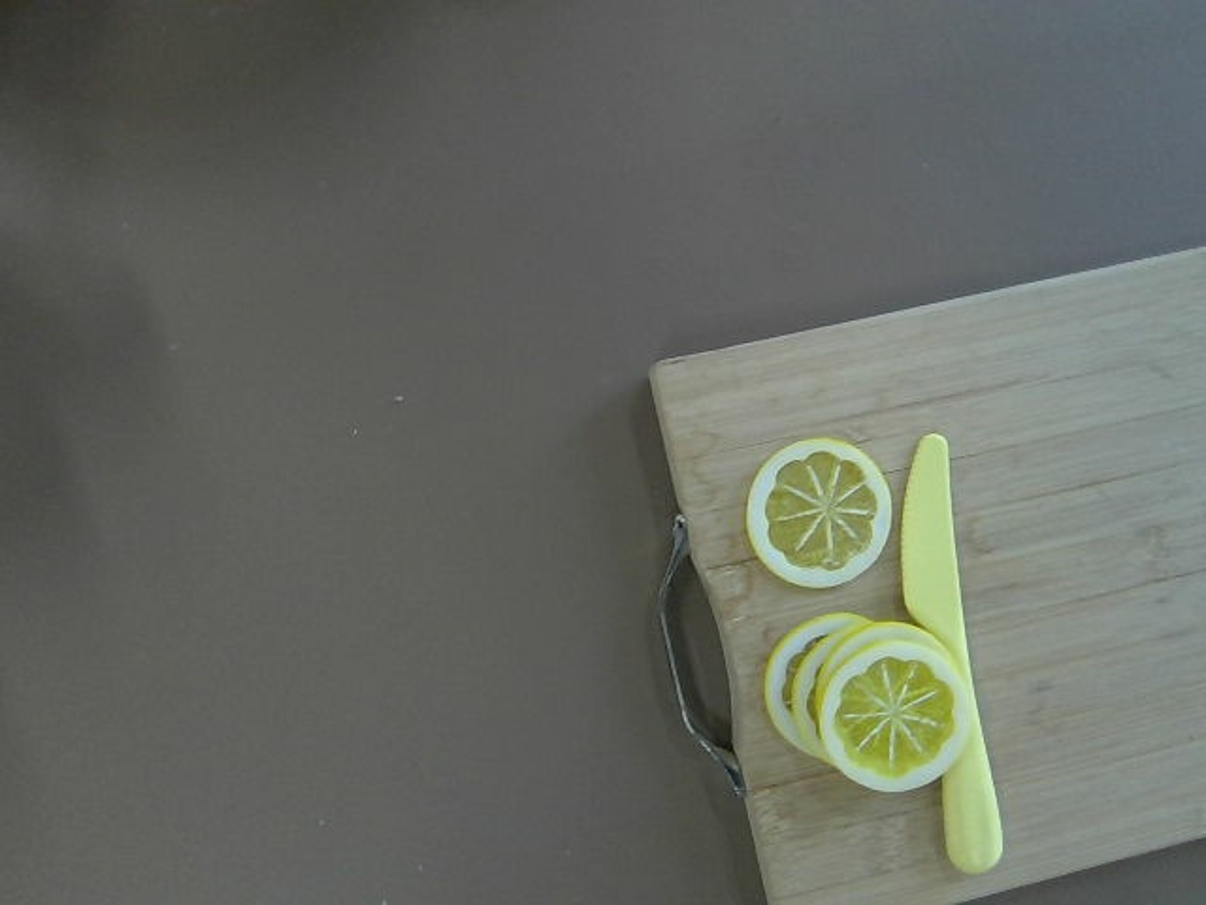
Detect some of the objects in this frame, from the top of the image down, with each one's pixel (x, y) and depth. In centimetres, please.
wooden cutting board: [1073, 408], 35.2 cm
yellow lemon slice: [818, 511], 34.0 cm
yellow lemon slice: [850, 643], 33.1 cm
yellow lemon slice: [786, 658], 33.8 cm
yellow lemon slice: [803, 696], 33.3 cm
yellow lemon slice: [894, 715], 32.9 cm
yellow plastic knife: [973, 826], 33.8 cm

